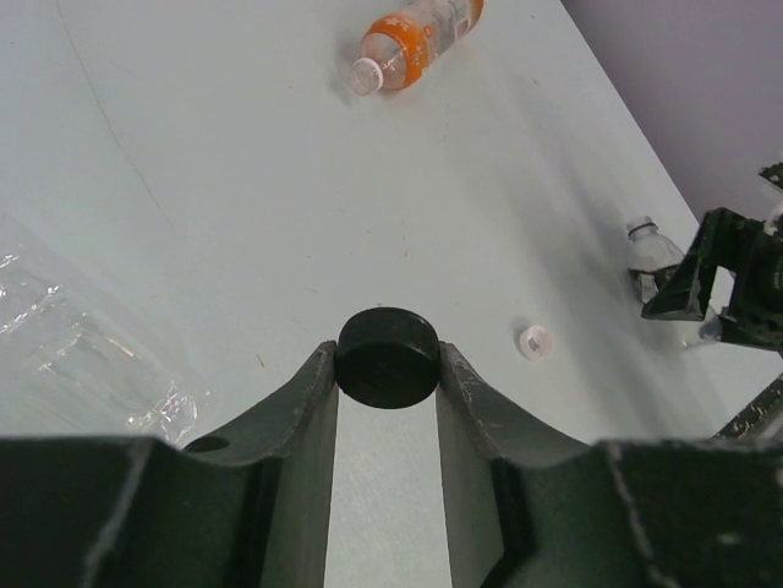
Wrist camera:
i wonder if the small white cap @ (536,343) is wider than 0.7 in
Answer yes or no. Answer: yes
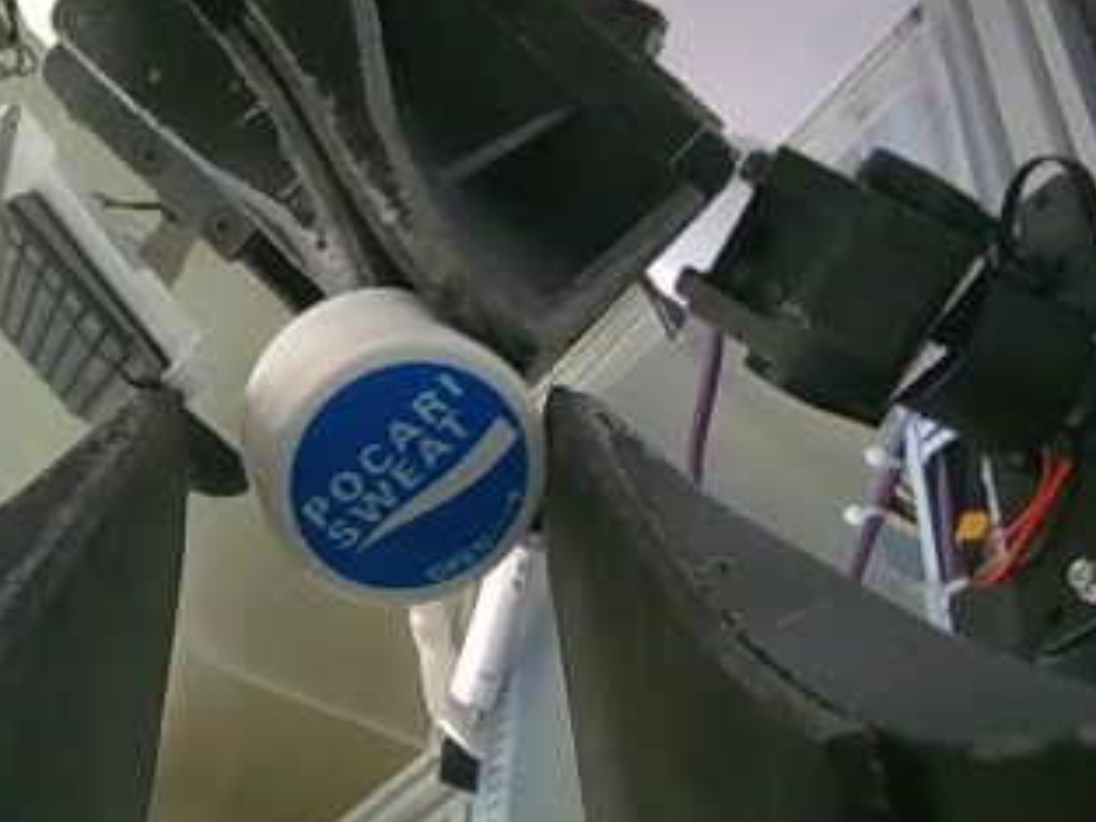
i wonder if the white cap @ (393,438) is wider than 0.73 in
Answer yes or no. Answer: yes
